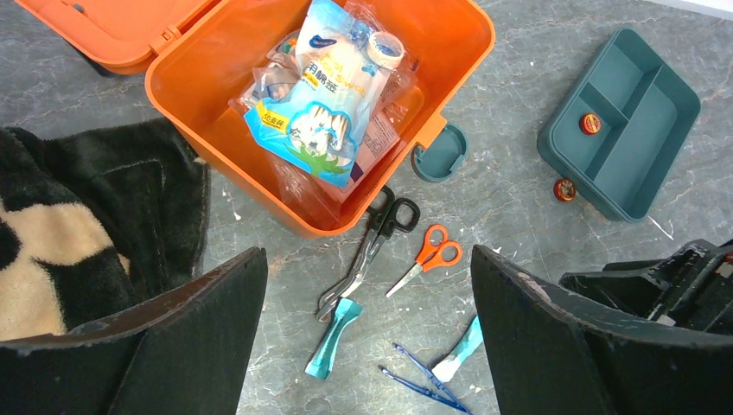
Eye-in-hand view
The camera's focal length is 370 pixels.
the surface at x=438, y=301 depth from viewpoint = 0.378 m
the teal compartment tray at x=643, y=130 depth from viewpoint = 0.479 m
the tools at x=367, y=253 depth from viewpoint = 0.365 m
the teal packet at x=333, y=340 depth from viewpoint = 0.342 m
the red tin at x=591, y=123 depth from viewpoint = 0.450 m
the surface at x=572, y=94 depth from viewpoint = 0.429 m
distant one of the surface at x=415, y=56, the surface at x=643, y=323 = the surface at x=415, y=56
